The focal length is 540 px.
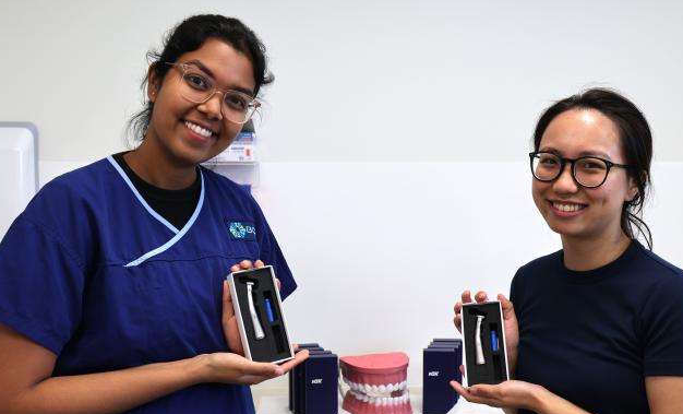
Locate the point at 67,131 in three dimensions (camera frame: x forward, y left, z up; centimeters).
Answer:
(200, 100, 28)

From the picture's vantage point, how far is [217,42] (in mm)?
1026

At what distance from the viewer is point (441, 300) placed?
6.78ft

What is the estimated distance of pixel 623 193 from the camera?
3.31ft

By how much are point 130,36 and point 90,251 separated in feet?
4.28

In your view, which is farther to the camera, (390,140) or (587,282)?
(390,140)

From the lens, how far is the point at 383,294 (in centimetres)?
206

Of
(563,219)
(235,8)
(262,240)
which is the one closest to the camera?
(563,219)

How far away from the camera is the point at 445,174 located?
6.77ft

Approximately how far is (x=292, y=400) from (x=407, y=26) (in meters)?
1.41

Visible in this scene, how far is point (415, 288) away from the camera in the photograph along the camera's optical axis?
2060 mm

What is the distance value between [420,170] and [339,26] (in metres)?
0.62

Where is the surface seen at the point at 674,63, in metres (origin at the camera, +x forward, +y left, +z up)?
(2.07, -1.30, 0.56)

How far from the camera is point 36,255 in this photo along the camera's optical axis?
0.90 meters

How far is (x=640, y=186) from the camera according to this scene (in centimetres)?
104

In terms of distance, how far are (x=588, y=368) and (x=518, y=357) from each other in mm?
179

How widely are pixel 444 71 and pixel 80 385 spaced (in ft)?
5.39

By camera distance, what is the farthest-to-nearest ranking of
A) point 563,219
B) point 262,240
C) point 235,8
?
point 235,8 → point 262,240 → point 563,219

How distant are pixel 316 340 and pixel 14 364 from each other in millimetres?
1278

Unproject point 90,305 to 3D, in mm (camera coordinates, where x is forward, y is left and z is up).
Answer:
(937, 434, -170)

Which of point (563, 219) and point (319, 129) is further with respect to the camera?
point (319, 129)

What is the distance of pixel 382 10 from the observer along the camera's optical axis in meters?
2.04

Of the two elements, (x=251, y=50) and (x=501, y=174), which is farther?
(x=501, y=174)
